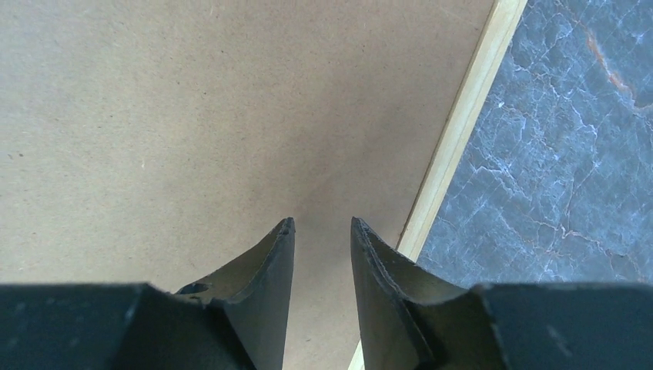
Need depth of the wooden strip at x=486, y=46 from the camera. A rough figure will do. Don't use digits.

Seventeen centimetres

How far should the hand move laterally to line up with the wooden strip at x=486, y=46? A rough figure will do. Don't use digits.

Right by eight centimetres

